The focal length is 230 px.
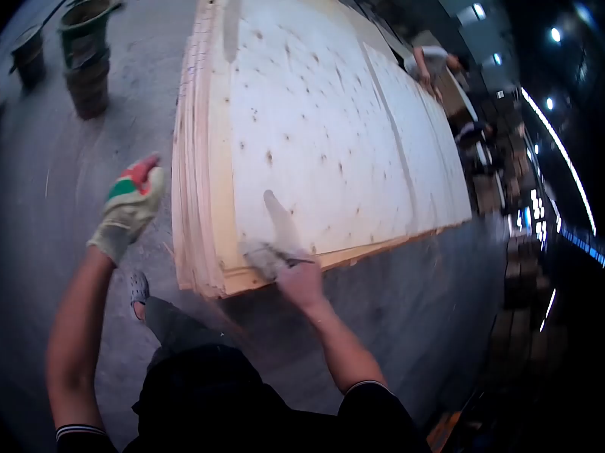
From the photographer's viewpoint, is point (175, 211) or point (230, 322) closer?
point (175, 211)

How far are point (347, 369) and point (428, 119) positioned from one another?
174.2cm

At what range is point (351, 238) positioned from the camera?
688 mm

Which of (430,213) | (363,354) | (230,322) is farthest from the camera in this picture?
(230,322)

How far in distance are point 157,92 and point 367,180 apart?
4.871ft

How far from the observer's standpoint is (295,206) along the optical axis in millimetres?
579

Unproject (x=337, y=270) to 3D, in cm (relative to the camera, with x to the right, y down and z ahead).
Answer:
(27.8, 34.6, 180.3)

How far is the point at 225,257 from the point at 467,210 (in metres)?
2.167

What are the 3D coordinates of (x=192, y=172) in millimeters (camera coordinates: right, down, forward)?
(-335, -166, 636)

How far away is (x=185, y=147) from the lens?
0.674 m

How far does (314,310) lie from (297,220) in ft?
0.821

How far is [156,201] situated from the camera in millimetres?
320

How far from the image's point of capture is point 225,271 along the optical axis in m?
0.451

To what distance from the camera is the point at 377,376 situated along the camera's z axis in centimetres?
35.7

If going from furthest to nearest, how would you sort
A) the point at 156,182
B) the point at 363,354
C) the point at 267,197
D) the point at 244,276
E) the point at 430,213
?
1. the point at 430,213
2. the point at 267,197
3. the point at 244,276
4. the point at 363,354
5. the point at 156,182

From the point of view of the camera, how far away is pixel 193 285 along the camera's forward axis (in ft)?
2.434

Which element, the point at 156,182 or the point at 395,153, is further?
the point at 395,153

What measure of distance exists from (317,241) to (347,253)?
0.392 ft

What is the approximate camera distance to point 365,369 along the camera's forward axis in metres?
0.350

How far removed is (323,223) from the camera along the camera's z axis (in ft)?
2.066

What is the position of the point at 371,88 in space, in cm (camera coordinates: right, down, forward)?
(33.7, -66.9, 94.8)

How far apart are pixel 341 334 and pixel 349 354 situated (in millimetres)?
42

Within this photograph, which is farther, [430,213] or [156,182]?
[430,213]
